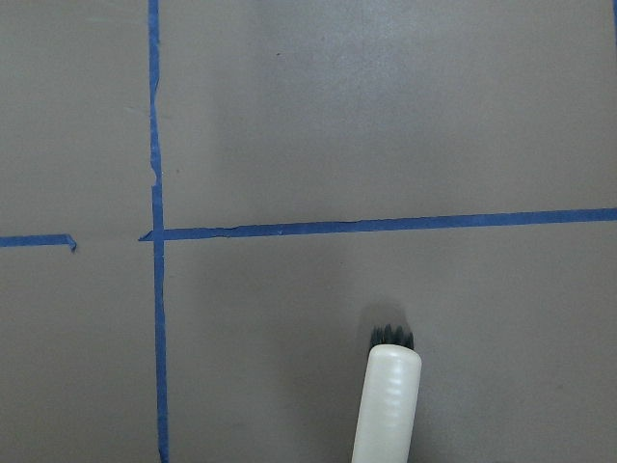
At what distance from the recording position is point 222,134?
0.40 m

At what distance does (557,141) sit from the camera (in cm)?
36.8

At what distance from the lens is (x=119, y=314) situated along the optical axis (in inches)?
16.14

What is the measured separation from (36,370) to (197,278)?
18.0 centimetres

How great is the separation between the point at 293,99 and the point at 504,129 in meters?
0.18

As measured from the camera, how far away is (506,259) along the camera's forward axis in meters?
0.37

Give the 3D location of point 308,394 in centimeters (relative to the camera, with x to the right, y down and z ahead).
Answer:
(-0.1, 14.3, 38.8)

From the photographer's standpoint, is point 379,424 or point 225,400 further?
point 225,400

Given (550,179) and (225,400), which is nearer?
(550,179)

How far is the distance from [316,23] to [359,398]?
1.080 feet

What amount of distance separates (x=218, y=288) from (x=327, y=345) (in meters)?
0.11

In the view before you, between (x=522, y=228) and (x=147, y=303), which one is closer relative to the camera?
(x=522, y=228)

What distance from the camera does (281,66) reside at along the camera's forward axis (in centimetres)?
39.7

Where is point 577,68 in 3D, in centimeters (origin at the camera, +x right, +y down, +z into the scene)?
(22.2, -13.4, 36.7)

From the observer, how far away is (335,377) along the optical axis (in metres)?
0.39

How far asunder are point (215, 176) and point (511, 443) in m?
0.34

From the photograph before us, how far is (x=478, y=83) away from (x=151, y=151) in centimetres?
29.4

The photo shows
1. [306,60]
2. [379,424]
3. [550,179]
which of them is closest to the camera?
[379,424]

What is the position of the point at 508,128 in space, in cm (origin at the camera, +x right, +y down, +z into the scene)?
(16.6, -8.5, 37.2)

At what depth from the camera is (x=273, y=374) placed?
39.2 centimetres

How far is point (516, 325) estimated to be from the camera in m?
0.37

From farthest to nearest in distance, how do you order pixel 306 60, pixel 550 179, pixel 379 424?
pixel 306 60 > pixel 550 179 > pixel 379 424

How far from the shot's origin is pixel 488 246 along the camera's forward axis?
1.223 ft
